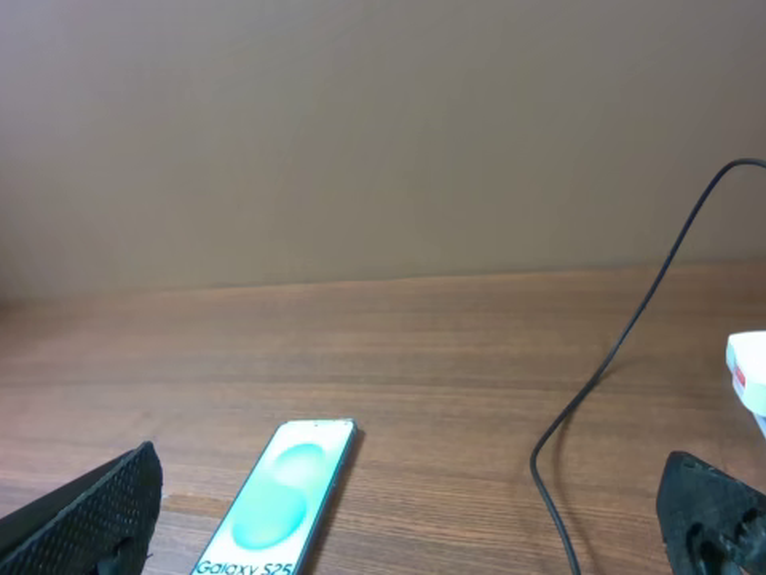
Where do I need to move, side to side and up and down, to be pointing at the phone at [264, 535]? Reply in plain English.

9.2 cm to the left and 20.4 cm down to line up with the phone at [264, 535].

Looking down the gripper's axis, how far ahead of the tips is the phone at [264, 535]? Tell me briefly.

Something like 15.5 cm.

